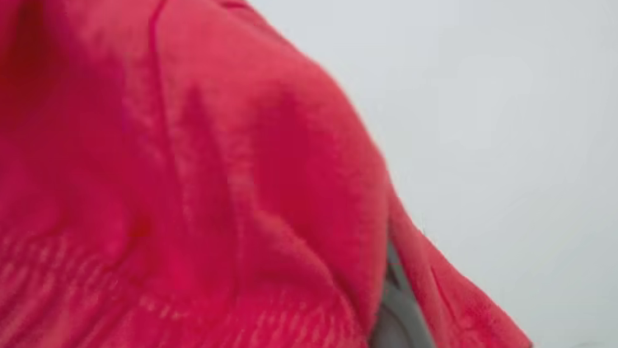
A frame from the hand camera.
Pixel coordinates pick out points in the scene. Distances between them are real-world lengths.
### Work out how far the point at (x=490, y=49) is from the point at (x=497, y=187).
17.3 cm

### What is the distance between the camera and the point at (x=497, y=187)?
52.7 cm

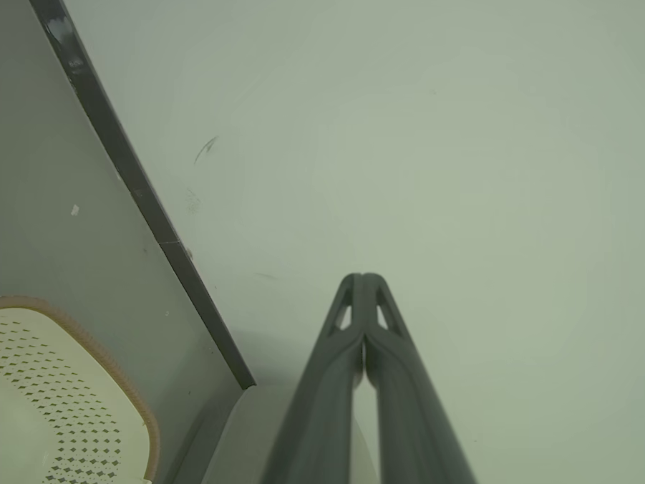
### Work out how far the point at (x=304, y=250) is from the point at (x=477, y=355).
41.4 cm

### What is the distance between the camera and the point at (x=477, y=355)?
68.5 cm

